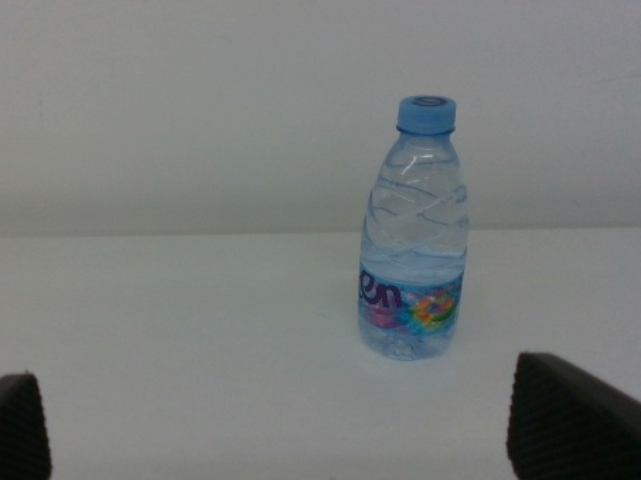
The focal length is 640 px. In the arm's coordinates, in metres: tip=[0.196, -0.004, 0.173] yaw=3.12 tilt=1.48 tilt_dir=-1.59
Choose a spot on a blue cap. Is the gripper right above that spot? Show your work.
Blue cap: pixel (428, 112)
Where the gripper would land: below the image
Offset right in the image ≈ 0.089 m
Offset up in the image ≈ 0.262 m
Image right, in the arm's axes = (cos(yaw), sin(yaw)) = (cos(3.12), sin(3.12)) = (-1.000, 0.022)
Image up, in the arm's axes = (-sin(yaw), cos(yaw)) = (-0.022, -1.000)
Move = offset right · image right + offset up · image up = 0.089 · (-1.000, 0.022) + 0.262 · (-0.022, -1.000) = (-0.095, -0.260) m
Goal = tip + move = (0.196, -0.004) + (-0.095, -0.260) = (0.101, -0.264) m
Length of the move = √((-0.095)² + (-0.260)²) = 0.277 m
Lined up (within 0.02 m)? 0.277 ≥ 0.02, so no
